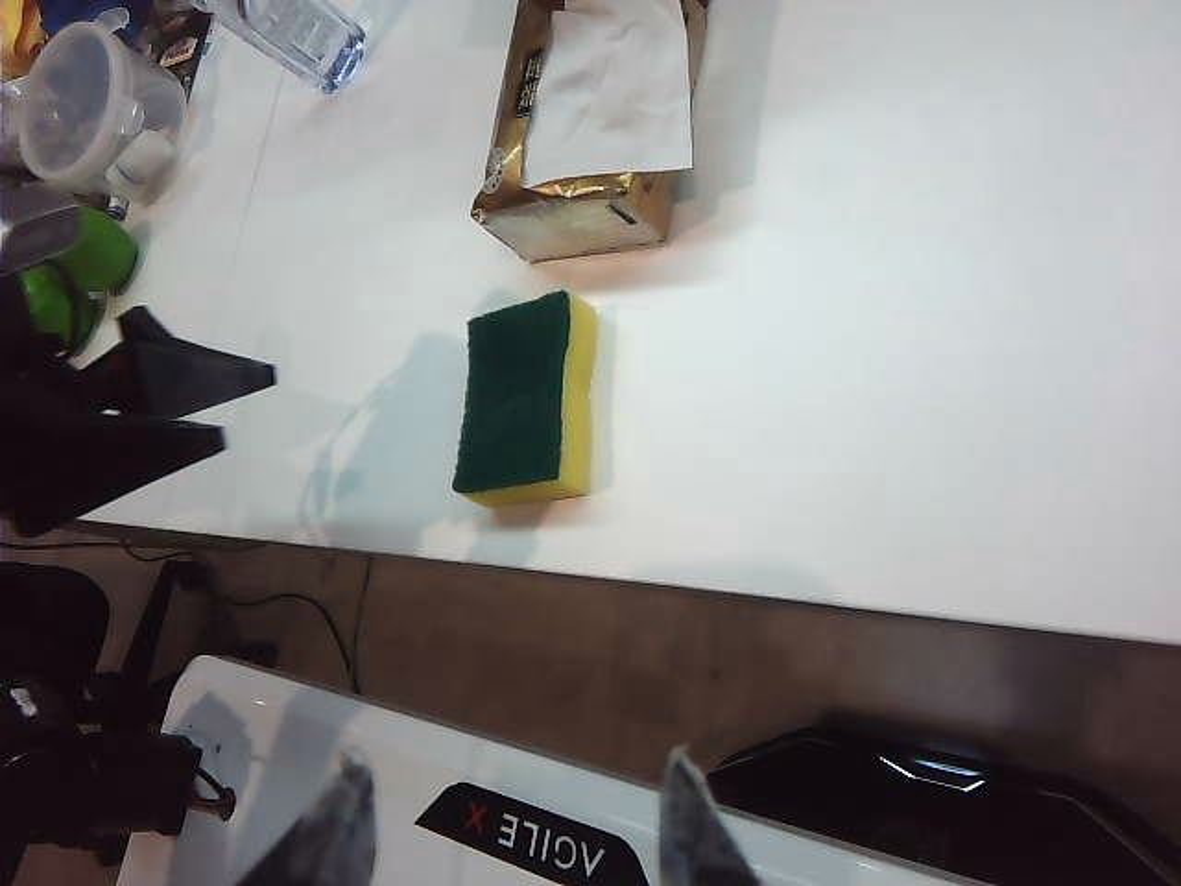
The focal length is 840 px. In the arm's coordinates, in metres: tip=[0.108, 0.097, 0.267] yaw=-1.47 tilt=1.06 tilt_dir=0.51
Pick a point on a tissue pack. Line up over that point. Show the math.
Tissue pack: pixel (620, 211)
Going straight down, the gripper lands at: (1017, 781)
Error right in the picture ≈ -0.133 m
Error up in the picture ≈ 0.259 m
Picture right, in the arm's axes = (cos(yaw), sin(yaw)) = (cos(-1.47), sin(-1.47)) = (0.101, -0.995)
Picture up, in the arm's axes = (-sin(yaw), cos(yaw)) = (0.995, 0.101)
Move = error right · picture right + error up · picture up = -0.133 · (0.101, -0.995) + 0.259 · (0.995, 0.101) = (0.244, 0.158) m
New position = tip + move = (0.108, 0.097) + (0.244, 0.158) = (0.352, 0.255) m
Length of the move = √(0.244² + 0.158²) = 0.291 m
Lined up to begin with (within 0.02 m)? 0.291 ≥ 0.02, so no
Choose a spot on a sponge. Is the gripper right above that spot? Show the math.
Sponge: pixel (530, 351)
Going straight down, the gripper lands at: (1017, 781)
Error right in the picture ≈ -0.196 m
Error up in the picture ≈ 0.204 m
Picture right, in the arm's axes = (cos(yaw), sin(yaw)) = (cos(-1.47), sin(-1.47)) = (0.101, -0.995)
Picture up, in the arm's axes = (-sin(yaw), cos(yaw)) = (0.995, 0.101)
Move = error right · picture right + error up · picture up = -0.196 · (0.101, -0.995) + 0.204 · (0.995, 0.101) = (0.183, 0.216) m
New position = tip + move = (0.108, 0.097) + (0.183, 0.216) = (0.291, 0.313) m
Length of the move = √(0.183² + 0.216²) = 0.283 m
Lined up (within 0.02 m)? 0.283 ≥ 0.02, so no
